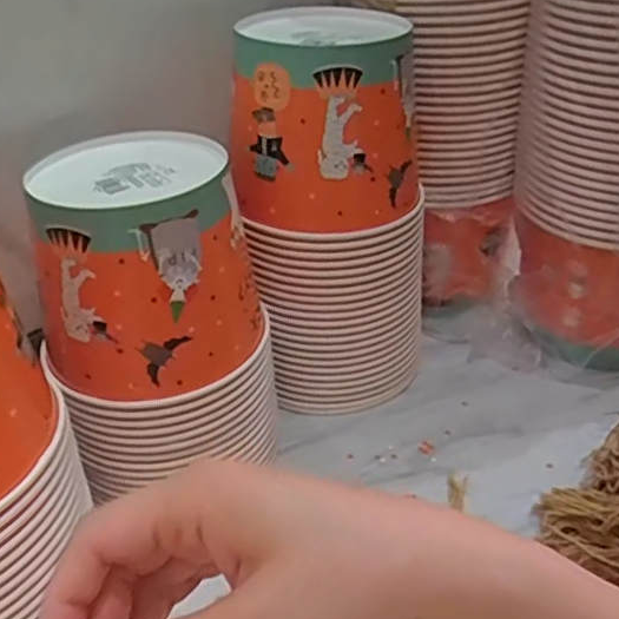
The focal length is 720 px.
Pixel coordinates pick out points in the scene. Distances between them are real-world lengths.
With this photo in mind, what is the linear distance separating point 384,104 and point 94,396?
0.280 m

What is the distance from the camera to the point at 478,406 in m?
0.616

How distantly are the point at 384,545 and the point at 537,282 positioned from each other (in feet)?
1.436

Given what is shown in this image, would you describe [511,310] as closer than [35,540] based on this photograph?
No

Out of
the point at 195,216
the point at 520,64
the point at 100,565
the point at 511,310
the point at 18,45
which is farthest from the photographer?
the point at 511,310

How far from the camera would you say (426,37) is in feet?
1.876

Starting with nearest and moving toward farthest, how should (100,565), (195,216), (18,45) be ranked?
(100,565)
(195,216)
(18,45)

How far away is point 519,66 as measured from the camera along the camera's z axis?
58.4cm

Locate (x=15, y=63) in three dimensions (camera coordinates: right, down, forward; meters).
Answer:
(-0.205, -0.172, 0.492)

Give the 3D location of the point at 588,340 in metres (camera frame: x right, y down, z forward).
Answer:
(0.231, 0.025, 0.601)

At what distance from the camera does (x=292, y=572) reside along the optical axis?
9.33 inches

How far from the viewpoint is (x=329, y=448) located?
0.583m

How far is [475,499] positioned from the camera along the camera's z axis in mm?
533

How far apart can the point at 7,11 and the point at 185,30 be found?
6.03 inches

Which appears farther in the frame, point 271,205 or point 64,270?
point 271,205

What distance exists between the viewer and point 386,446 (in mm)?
589

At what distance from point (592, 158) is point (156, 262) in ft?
1.115

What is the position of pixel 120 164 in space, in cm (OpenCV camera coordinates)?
(-12.9, -10.0, 48.9)

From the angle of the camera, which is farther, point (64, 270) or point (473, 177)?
point (473, 177)

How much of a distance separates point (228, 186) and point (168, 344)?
0.109 meters

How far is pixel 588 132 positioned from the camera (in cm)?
54.2

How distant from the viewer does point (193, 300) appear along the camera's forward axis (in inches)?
17.86

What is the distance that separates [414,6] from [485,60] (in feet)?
0.239
